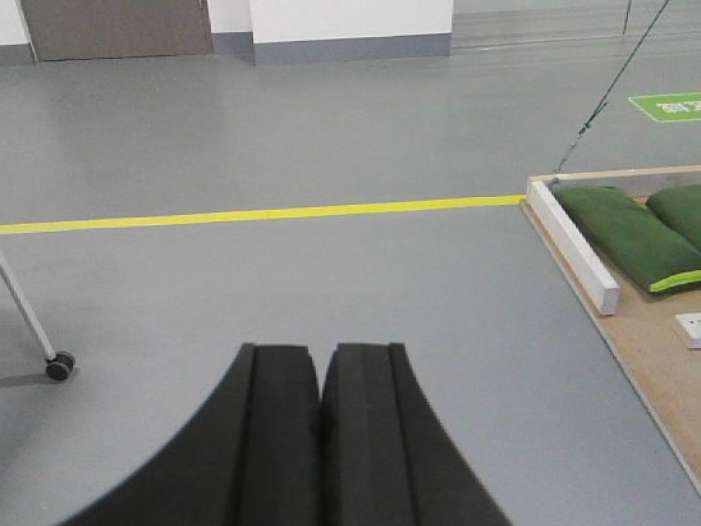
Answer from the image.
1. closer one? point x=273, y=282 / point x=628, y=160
Point x=273, y=282
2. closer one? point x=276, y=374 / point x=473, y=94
Point x=276, y=374
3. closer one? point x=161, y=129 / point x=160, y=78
Point x=161, y=129
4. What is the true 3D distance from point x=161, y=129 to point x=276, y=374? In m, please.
2.53 m
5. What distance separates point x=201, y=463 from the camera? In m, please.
0.09 m
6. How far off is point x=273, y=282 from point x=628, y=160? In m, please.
1.30 m
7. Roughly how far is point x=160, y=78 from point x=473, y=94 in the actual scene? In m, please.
1.48 m
